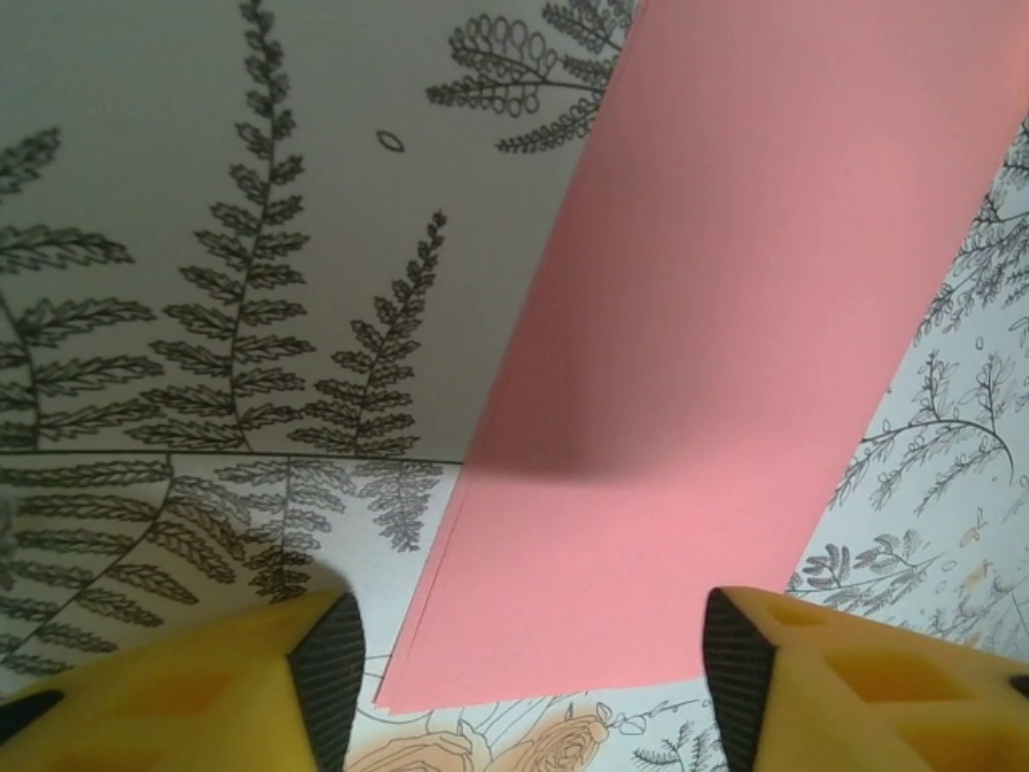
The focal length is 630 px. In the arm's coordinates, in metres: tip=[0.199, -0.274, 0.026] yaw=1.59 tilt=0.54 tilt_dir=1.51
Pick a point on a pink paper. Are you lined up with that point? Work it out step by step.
Pink paper: at (791, 156)
Going straight down, the gripper lands at: (489, 562)
Gap right in the image ≈ 0.056 m
Gap up in the image ≈ 0.059 m
Image right, in the arm's axes = (cos(yaw), sin(yaw)) = (cos(1.59), sin(1.59)) = (-0.019, 1.000)
Image up, in the arm's axes = (-sin(yaw), cos(yaw)) = (-1.000, -0.019)
Move = gap right × image right + gap up × image up = 0.056 × (-0.019, 1.000) + 0.059 × (-1.000, -0.019) = (-0.060, 0.055) m
New position = tip + move = (0.199, -0.274) + (-0.060, 0.055) = (0.139, -0.219) m
Distance to move = √((-0.060)² + 0.055²) = 0.081 m
Lined up (within 0.02 m)? 0.081 ≥ 0.02, so no
